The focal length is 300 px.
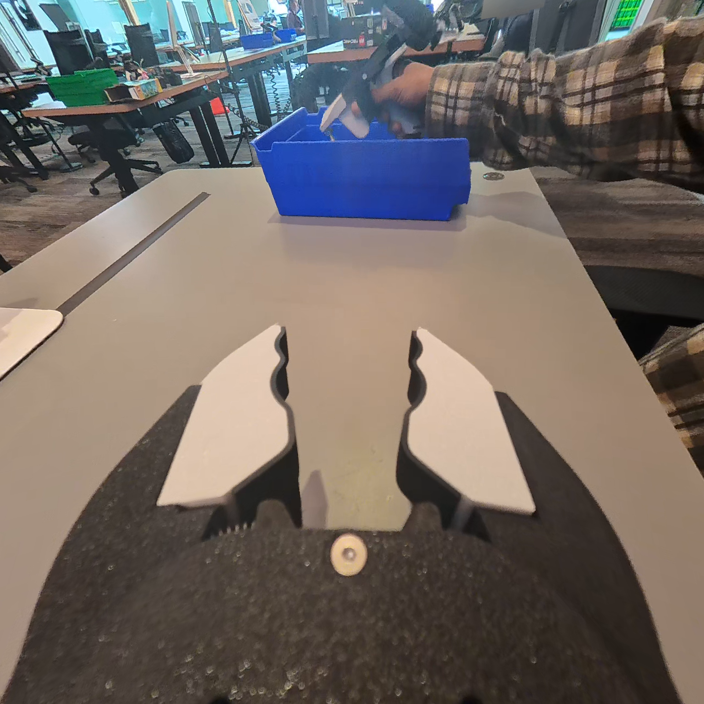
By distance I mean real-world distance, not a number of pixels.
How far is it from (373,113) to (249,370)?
0.474 meters

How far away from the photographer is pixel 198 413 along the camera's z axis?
8.0 cm

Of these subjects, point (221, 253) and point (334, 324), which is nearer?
point (334, 324)

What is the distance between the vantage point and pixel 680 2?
235.9 cm

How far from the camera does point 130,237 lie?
1.528ft

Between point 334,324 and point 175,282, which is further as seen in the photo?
point 175,282

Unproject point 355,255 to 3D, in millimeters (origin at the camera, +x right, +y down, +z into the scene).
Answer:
(4, -125, 382)

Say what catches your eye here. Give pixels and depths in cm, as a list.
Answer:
- blue bin [365,179]: 39.7 cm
- grey table [343,274]: 35.6 cm

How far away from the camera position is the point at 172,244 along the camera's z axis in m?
0.441

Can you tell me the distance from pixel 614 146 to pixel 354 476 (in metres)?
0.439

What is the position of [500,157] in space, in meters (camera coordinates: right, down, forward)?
(0.189, -0.249, 0.377)

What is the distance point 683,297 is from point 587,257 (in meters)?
1.581

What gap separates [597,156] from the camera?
0.338 metres

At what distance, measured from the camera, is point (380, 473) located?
0.200m

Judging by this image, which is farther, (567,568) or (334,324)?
(334,324)

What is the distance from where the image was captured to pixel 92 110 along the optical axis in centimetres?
167.4

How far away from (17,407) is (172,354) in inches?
5.13

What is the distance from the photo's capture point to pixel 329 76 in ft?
4.946
